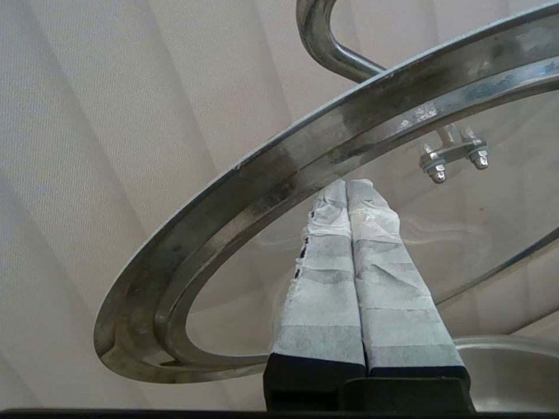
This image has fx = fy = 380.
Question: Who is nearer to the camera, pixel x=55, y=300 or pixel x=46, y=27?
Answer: pixel x=46, y=27

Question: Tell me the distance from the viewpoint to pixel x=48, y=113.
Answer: 29.0 centimetres

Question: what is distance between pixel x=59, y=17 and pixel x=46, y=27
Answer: 1.0 centimetres

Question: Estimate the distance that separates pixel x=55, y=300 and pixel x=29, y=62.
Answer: 18.9 centimetres

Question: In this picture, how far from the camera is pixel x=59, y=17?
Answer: 27.2 centimetres

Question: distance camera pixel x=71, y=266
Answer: 33.0 centimetres

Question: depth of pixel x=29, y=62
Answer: 27.8 centimetres

